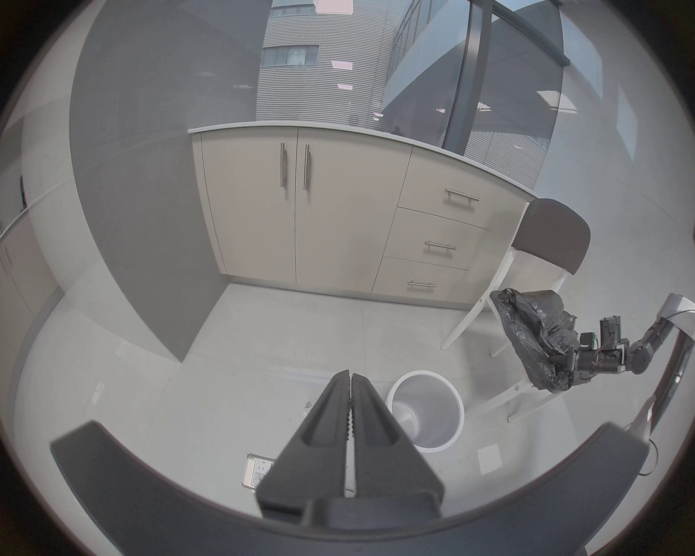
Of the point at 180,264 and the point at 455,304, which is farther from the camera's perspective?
the point at 455,304

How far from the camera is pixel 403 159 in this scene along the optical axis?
0.543 metres

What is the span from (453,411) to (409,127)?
1400 millimetres

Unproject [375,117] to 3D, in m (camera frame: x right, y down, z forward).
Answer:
(0.171, -0.956, 0.895)

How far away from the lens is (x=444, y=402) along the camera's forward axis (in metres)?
0.477

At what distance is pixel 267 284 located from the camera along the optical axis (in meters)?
0.983

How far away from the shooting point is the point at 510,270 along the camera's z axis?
81.4 centimetres

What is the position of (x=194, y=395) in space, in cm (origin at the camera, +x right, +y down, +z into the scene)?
(-56.9, 44.4, 50.5)

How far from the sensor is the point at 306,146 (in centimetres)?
51.5

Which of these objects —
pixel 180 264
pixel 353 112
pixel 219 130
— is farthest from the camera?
pixel 353 112

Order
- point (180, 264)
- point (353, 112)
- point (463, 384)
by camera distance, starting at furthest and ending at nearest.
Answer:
point (353, 112), point (463, 384), point (180, 264)

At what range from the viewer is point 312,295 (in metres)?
1.016

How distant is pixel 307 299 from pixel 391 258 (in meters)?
0.487

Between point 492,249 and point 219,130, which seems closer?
point 219,130

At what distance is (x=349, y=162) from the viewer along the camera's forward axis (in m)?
0.558

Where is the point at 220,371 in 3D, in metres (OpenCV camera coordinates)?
(-0.500, 0.373, 0.608)

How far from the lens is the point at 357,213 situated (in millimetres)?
675

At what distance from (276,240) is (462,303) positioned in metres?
1.106

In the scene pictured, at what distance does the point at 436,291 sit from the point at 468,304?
1.056 feet

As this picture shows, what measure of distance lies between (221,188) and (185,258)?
0.310 m

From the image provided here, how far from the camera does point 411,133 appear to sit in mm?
937

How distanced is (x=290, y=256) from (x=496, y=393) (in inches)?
46.76

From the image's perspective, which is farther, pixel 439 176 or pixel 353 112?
pixel 353 112
